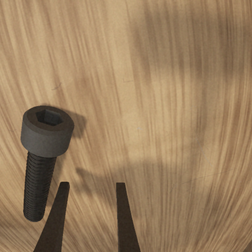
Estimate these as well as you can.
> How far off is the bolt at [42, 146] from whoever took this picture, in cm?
It's roughly 10.0 cm from the lens.
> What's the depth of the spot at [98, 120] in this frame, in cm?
Close to 13.0 cm.
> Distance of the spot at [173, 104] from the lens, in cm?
Roughly 12.7 cm.
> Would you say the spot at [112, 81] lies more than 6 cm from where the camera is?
Yes
